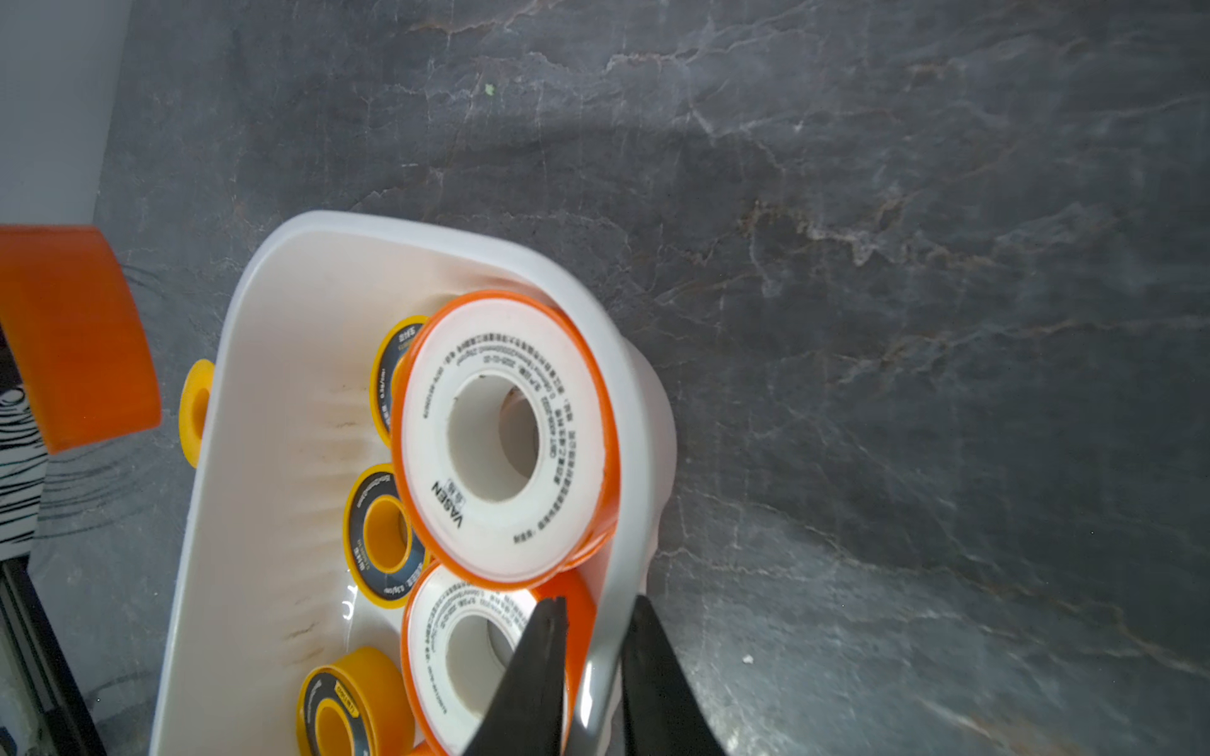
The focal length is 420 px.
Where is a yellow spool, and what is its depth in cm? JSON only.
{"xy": [195, 395], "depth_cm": 24.4}
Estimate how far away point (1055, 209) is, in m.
0.103
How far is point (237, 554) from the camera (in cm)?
16.6
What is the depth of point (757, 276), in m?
0.133
